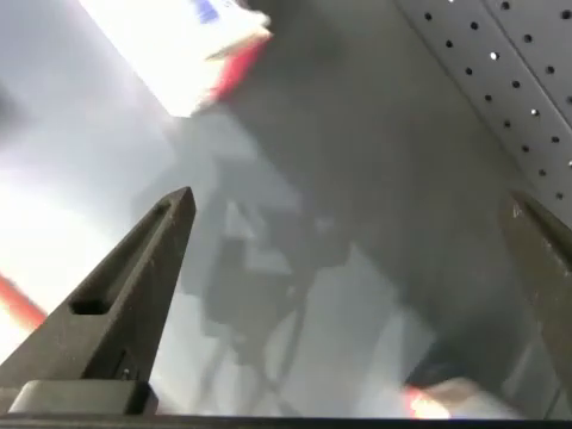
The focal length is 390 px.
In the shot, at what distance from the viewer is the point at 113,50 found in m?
0.22

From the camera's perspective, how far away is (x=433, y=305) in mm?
277

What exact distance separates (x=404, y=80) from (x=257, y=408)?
249 mm

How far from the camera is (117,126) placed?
22.0cm

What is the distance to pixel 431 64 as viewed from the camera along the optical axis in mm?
298

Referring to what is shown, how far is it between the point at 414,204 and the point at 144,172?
18.3cm

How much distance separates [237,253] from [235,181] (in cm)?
4.2

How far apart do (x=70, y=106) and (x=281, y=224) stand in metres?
0.13

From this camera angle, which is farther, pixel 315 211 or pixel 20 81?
pixel 315 211

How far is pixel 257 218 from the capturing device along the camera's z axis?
240 millimetres

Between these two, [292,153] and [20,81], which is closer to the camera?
[20,81]

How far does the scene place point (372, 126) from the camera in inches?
11.14

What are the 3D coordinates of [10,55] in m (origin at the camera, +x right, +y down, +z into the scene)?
(-0.137, -0.079, 0.208)

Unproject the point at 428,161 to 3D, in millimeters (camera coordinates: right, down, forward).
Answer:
(109, -41, 297)

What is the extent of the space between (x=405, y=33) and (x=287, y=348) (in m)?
0.24

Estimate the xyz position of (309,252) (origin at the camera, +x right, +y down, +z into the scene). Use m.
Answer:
(0.015, 0.023, 0.249)

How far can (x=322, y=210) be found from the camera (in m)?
0.26

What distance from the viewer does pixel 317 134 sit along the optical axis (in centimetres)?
26.5

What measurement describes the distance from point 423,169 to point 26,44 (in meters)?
0.25

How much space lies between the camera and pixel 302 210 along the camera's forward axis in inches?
9.92
